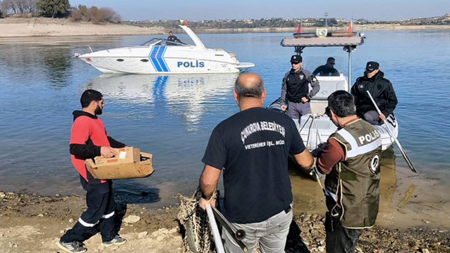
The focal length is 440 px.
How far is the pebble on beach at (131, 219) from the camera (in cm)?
553.1
